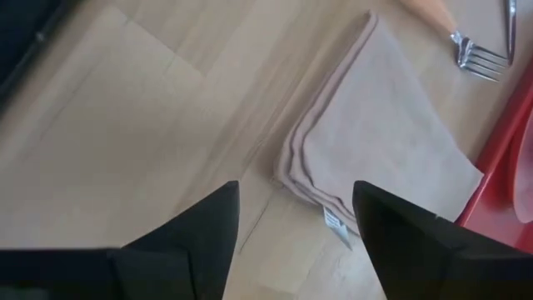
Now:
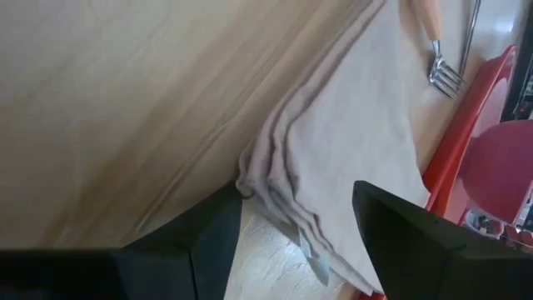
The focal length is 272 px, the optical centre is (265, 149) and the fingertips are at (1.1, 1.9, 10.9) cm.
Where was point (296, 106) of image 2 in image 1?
[307, 123]
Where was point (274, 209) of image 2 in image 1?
[301, 195]
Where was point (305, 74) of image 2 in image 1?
[312, 99]
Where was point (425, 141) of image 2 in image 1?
[472, 123]
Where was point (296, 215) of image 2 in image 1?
[320, 199]
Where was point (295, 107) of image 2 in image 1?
[307, 124]
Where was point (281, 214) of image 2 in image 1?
[308, 198]
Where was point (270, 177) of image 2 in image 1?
[290, 174]
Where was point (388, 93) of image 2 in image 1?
[402, 93]
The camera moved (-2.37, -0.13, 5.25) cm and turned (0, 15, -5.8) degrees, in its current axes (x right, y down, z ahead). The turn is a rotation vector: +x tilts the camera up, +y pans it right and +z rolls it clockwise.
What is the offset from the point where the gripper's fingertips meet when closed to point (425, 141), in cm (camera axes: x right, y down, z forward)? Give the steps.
Same point in image 1: (472, 123)
Lens distortion: small
Corrected for the turn = (472, 123) rotated by (0, -15, 5.8) degrees = (378, 141)
Parallax in x = 378 − 425 = -47 px
Pixels from centre = 378 − 265 = 113 px
Depth = (focal length × move right − pixels from centre × move ahead) / parallax = (272 × (-2.37) − 113 × 5.25) / (-47) = (-644.64 − 593.25) / (-47) = -1237.89 / (-47) = 26.3 cm
Right of the camera ≈ 15.6 cm
Down from the camera ≈ -0.8 cm
From the fingertips = (right, down, depth) − fingertips = (15.6, -0.8, 26.3) − (1.1, 1.9, 10.9) = (14.5, -2.7, 15.4) cm
If I closed now, would that point be between the fingertips? no
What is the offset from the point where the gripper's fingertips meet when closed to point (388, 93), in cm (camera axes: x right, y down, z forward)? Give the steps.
Same point in image 1: (402, 93)
Lens distortion: small
Corrected for the turn = (402, 93) rotated by (0, -15, 5.8) degrees = (326, 107)
Parallax in x = 326 − 388 = -62 px
Pixels from centre = 326 − 265 = 61 px
Depth = (focal length × move right − pixels from centre × move ahead) / parallax = (272 × (-2.37) − 61 × 5.25) / (-62) = (-644.64 − 320.25) / (-62) = -964.89 / (-62) = 15.6 cm
Right of the camera = (x − centre x) × depth / focal length = (388 − 265) × 15.6 / 272 = 7.1 cm
Down from the camera = (y − centre y) × depth / focal length = (93 − 149) × 15.6 / 272 = -3.2 cm
From the fingertips = (right, down, depth) − fingertips = (7.1, -3.2, 15.6) − (1.1, 1.9, 10.9) = (6.0, -5.1, 4.7) cm
If I closed now, would that point be between the fingertips? no
